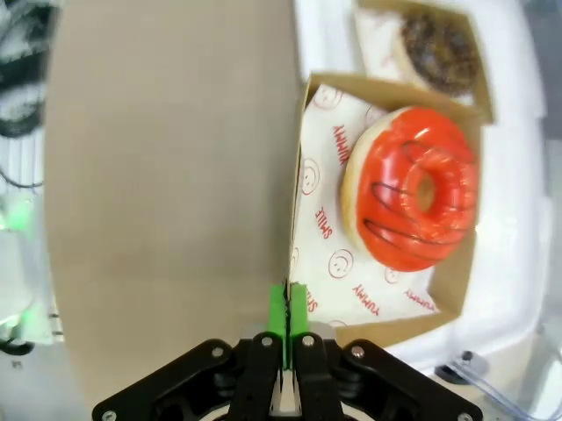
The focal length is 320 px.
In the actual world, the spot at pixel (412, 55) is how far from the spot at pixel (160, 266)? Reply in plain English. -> 0.299 m
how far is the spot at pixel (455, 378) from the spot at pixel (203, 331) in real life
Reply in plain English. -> It comes to 0.256 m.
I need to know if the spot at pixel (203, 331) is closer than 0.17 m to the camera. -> no
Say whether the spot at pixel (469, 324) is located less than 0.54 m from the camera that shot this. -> yes
